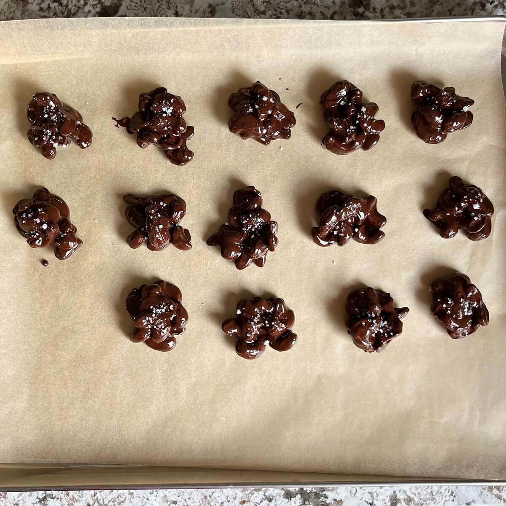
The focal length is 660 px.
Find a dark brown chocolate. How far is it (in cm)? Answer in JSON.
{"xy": [247, 230], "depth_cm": 45.4}
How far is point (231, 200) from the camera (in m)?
0.464
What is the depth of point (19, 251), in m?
0.455
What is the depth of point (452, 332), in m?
0.461
